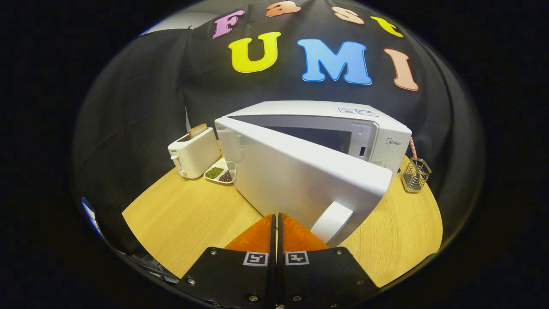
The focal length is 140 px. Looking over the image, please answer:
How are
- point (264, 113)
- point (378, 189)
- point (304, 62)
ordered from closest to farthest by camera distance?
point (378, 189), point (264, 113), point (304, 62)

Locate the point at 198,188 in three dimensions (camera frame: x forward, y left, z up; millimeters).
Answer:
(423, 276, -114)

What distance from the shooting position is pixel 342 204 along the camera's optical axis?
10.6 cm

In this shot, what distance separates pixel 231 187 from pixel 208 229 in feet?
0.571

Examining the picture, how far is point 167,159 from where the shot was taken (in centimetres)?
72.7

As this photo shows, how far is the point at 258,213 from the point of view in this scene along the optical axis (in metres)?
0.322

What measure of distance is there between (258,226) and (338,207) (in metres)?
0.074

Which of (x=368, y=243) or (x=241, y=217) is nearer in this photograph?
(x=368, y=243)

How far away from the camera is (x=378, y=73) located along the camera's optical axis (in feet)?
1.301

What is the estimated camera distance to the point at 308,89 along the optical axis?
1.883 feet

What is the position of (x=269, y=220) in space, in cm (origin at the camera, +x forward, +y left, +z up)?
(12.6, 0.8, -6.8)

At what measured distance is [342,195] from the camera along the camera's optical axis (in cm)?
10.3

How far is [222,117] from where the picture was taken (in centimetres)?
29.4

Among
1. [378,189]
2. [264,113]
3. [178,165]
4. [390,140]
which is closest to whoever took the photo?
[378,189]

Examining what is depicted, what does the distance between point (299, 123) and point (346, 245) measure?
0.977 ft

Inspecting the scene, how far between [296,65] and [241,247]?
2.431ft

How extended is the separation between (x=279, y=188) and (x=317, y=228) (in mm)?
82

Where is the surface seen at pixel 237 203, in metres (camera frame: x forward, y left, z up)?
(0.358, 0.111, -0.136)

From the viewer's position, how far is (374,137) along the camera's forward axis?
18.9 cm

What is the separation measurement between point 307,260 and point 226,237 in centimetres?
27.5

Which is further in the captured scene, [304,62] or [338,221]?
[304,62]

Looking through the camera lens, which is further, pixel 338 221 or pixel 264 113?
pixel 264 113

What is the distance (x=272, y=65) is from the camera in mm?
546
